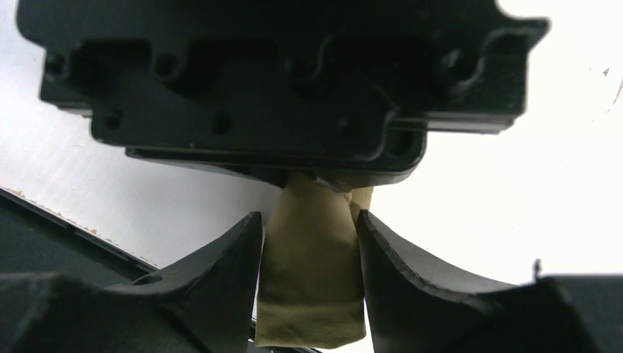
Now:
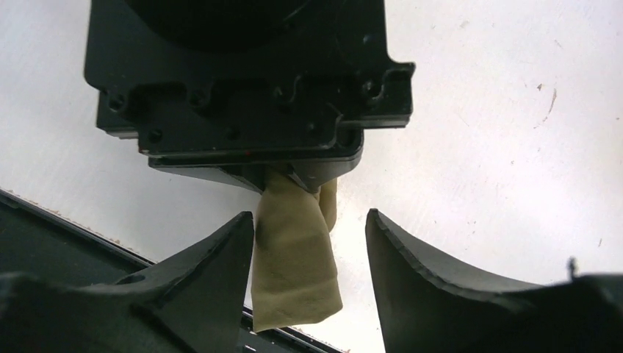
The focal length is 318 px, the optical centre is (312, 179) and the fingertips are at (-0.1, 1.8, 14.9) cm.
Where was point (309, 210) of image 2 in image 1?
[337, 214]
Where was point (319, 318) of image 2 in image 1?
[334, 344]
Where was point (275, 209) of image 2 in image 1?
[295, 213]
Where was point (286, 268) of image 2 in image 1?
[302, 280]
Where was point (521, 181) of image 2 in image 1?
[571, 183]
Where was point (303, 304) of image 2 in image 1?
[317, 325]
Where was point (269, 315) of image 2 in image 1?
[275, 329]
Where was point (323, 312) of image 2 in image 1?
[339, 338]
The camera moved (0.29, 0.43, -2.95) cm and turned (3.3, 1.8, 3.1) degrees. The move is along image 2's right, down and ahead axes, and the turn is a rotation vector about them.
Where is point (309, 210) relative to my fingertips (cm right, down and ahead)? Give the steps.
Match in image 1: (337, 214)
Lens distortion: small
Corrected for the turn = (337, 214) rotated by (-3.3, -1.8, -3.1) degrees = (329, 231)
Disparity in y = 231 - 210 = 21 px
Pixels from centre = 231 - 179 = 52 px
Depth = (focal length * move down - pixels from centre * move ahead) / disparity = (318 * 0.43 - 52 * (-2.95)) / 21 = (136.74 - (-153.4)) / 21 = 290.14 / 21 = 13.8 cm
Right of the camera = (x - centre x) * depth / focal length = (309 - 312) * 13.8 / 318 = -0.1 cm
Down from the camera = (y - centre y) * depth / focal length = (210 - 179) * 13.8 / 318 = 1.3 cm
Offset = (right, down, depth) - fingertips = (-0.1, 1.3, 13.8) - (-0.1, 1.8, 14.9) = (0.0, -0.5, -1.1) cm
Between the fingers? maybe
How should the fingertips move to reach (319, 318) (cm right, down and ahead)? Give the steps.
Match in image 1: (334, 344)
Lens distortion: small
Corrected for the turn = (334, 344) rotated by (-3.3, -1.8, -3.1) degrees = (334, 366)
Disparity in y = 366 - 318 = 48 px
Pixels from centre = 366 - 179 = 187 px
Depth = (focal length * move down - pixels from centre * move ahead) / disparity = (318 * 0.43 - 187 * (-2.95)) / 48 = (136.74 - (-551.65)) / 48 = 688.39 / 48 = 14.3 cm
Right of the camera = (x - centre x) * depth / focal length = (319 - 312) * 14.3 / 318 = 0.3 cm
Down from the camera = (y - centre y) * depth / focal length = (318 - 179) * 14.3 / 318 = 6.3 cm
Offset = (right, down, depth) - fingertips = (0.3, 6.3, 14.3) - (-0.1, 1.8, 14.9) = (0.4, 4.5, -0.6) cm
Between the fingers? no
